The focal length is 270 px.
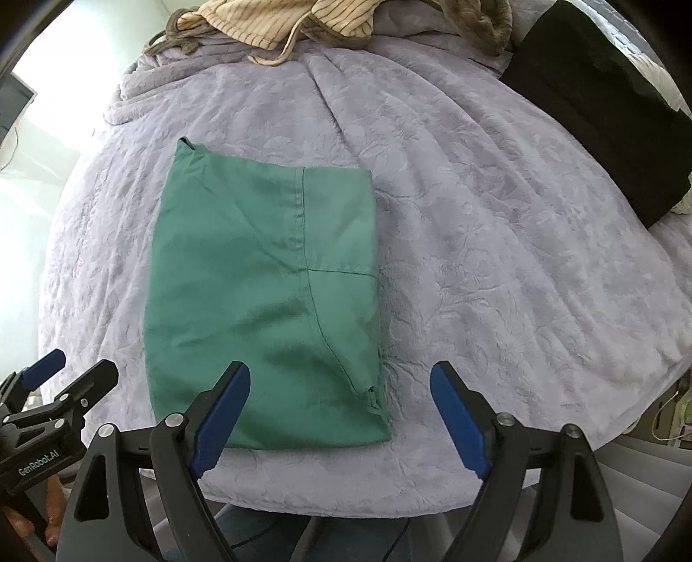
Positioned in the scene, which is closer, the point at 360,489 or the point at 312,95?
the point at 360,489

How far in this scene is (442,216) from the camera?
0.263 metres

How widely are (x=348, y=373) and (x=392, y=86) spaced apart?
38.2 centimetres

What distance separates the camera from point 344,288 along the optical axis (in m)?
0.221

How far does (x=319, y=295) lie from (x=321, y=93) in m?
0.307

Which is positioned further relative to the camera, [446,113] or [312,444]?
[446,113]

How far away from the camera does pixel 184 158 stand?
262 mm

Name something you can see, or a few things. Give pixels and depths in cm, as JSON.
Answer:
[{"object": "blanket", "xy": [475, 259], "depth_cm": 24.8}]

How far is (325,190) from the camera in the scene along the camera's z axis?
25.2 centimetres

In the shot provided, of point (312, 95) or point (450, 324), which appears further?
point (312, 95)

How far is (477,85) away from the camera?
0.970ft

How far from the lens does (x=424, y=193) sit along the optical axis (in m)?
0.272

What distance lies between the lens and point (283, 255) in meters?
0.237

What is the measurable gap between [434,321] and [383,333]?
0.161 ft

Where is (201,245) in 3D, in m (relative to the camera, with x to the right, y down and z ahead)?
(-0.140, -0.049, 0.239)

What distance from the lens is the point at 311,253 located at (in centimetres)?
23.4

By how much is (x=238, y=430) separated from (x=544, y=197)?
422 millimetres

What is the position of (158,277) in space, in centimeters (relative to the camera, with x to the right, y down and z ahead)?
(-19.1, -1.7, 23.1)
